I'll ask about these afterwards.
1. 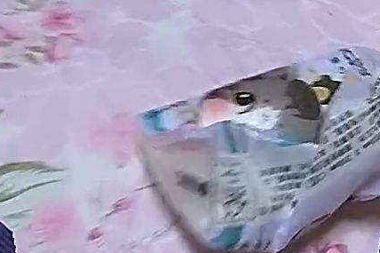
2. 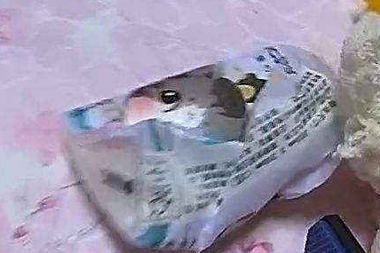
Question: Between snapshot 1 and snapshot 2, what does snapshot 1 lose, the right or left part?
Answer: right

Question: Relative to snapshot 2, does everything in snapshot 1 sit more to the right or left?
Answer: right

